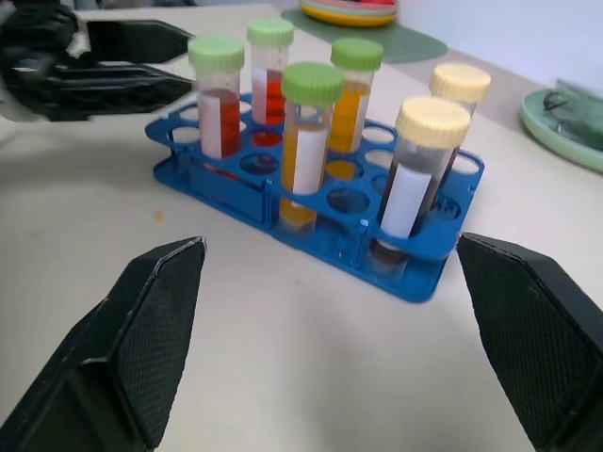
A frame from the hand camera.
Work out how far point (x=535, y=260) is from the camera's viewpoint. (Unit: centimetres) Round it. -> 7 centimetres from the camera.
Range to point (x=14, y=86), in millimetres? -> That's 205 millimetres.
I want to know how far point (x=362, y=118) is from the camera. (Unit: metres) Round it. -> Around 0.28 metres.
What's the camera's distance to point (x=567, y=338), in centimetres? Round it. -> I'd say 6 centimetres.
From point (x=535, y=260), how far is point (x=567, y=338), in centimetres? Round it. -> That's roughly 2 centimetres.
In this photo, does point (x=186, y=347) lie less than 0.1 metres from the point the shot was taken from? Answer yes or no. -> Yes
